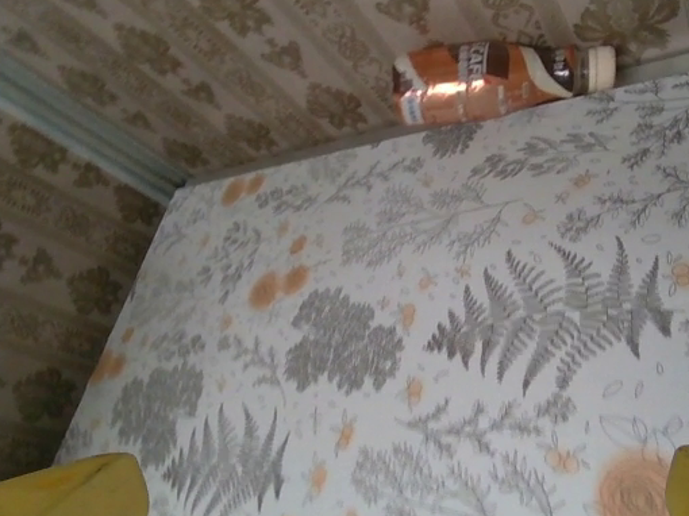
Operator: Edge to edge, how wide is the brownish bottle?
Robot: About 2.0 inches.
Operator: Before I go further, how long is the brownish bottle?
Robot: Best guess, 6.4 inches.
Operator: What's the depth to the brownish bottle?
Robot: Depth: 15.2 inches.
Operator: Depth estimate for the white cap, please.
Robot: Approximately 14.7 inches.
